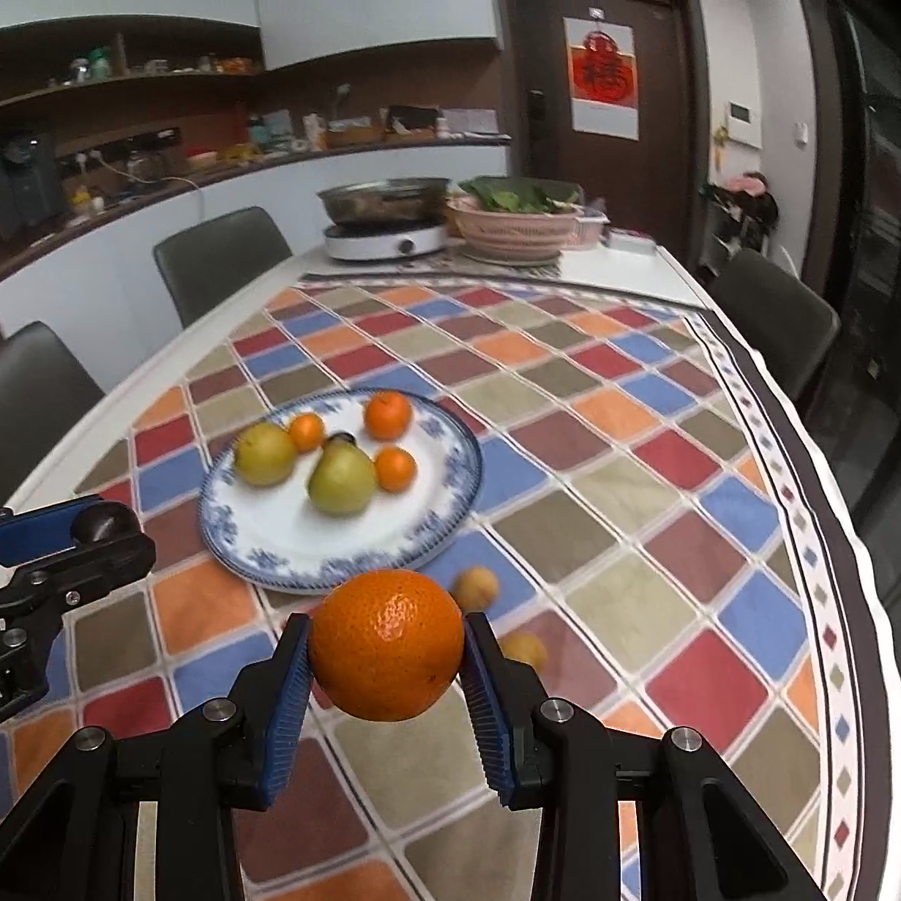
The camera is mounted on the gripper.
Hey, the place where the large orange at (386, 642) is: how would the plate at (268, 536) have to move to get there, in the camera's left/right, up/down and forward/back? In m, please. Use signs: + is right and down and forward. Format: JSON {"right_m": 0.083, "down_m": 0.008, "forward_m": -0.212}
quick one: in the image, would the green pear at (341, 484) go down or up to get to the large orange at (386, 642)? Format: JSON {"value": "down"}
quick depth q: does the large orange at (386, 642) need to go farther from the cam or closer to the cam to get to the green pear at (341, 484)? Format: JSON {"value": "farther"}
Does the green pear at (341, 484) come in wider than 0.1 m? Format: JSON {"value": false}
